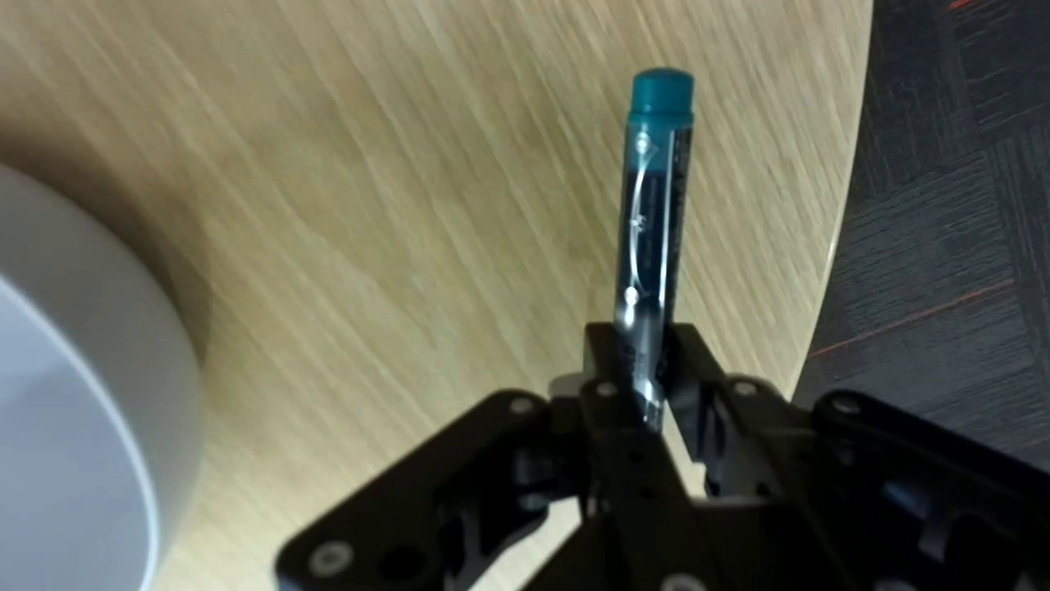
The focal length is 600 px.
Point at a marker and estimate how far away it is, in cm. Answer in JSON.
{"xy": [658, 136], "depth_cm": 13.5}
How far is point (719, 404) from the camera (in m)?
0.12
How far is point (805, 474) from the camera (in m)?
0.09
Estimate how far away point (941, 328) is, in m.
0.94
